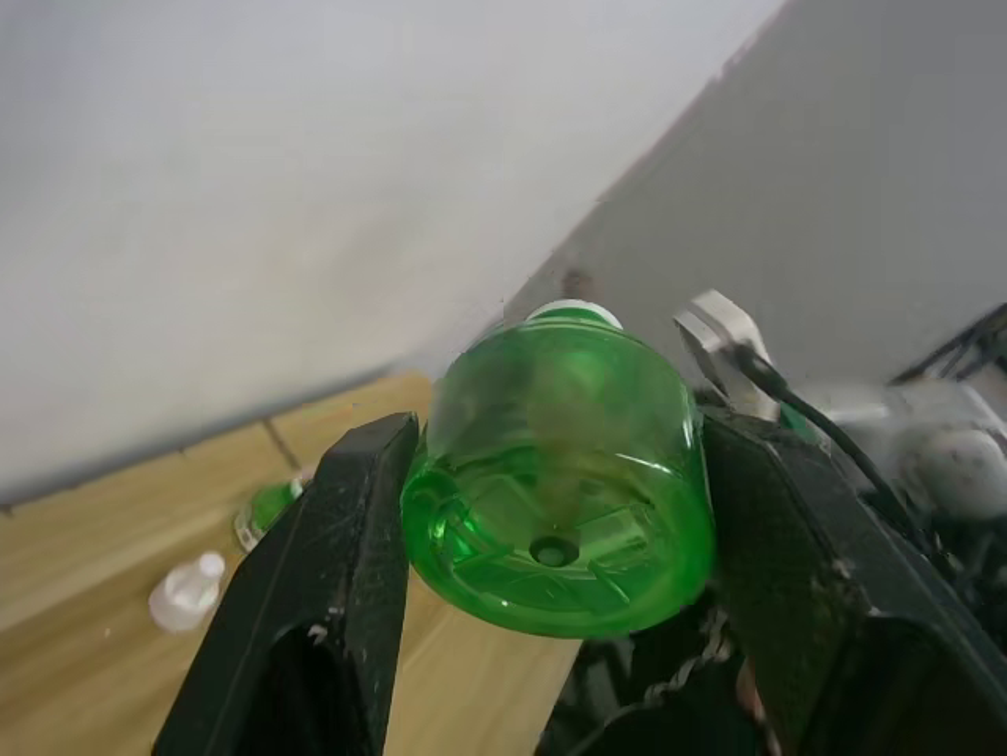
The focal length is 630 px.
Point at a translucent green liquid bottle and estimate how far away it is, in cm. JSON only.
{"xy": [557, 518], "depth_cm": 8.4}
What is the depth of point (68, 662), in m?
0.273
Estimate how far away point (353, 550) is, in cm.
6.5
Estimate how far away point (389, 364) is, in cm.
59.6
